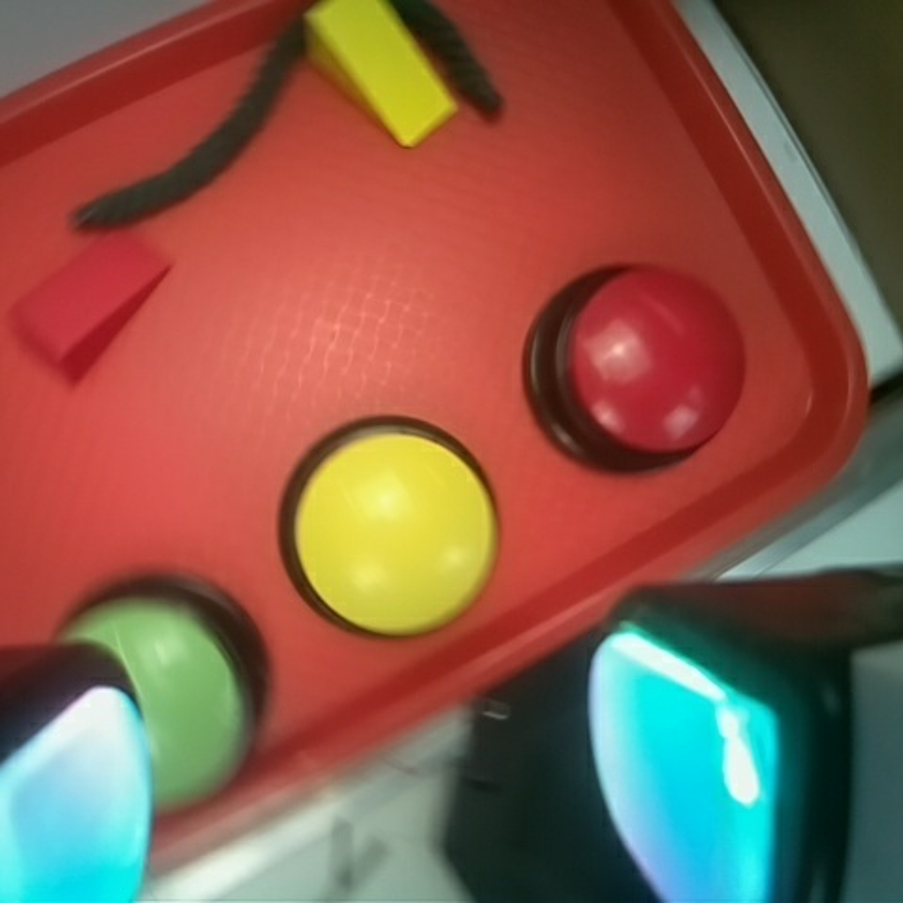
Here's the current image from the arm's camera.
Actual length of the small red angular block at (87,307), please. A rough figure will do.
6 cm.

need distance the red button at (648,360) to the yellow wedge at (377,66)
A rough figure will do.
16 cm.

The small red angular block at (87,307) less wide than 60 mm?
Yes.

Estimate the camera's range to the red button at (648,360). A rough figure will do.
23 cm.

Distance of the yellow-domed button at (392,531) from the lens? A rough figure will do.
22 cm.

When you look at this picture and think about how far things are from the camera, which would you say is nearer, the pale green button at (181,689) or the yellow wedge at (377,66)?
The pale green button.

